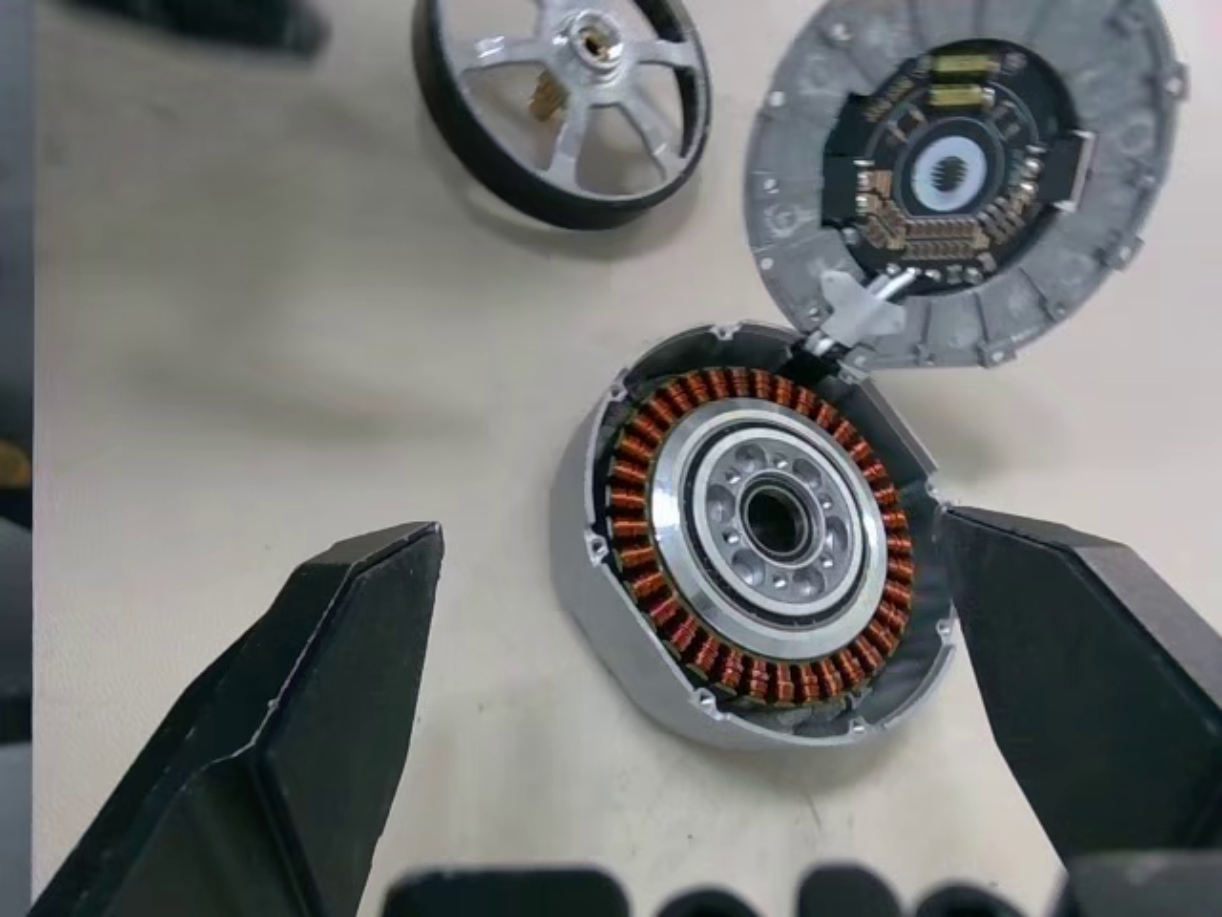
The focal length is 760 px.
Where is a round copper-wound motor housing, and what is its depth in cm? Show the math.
Pixel: (749, 568)
Opposite edges: (713, 327), (776, 745)
Size in pixels = √((776 - 713)² + (745 - 327)²) = 423 px
Actual size ≈ 9.1 cm
Distance = focal length × actual size / size in pixels = 760 × 9.1 / 423 = 16.3 cm
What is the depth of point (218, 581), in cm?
14.8
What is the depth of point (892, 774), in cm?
18.4
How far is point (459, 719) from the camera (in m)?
0.154
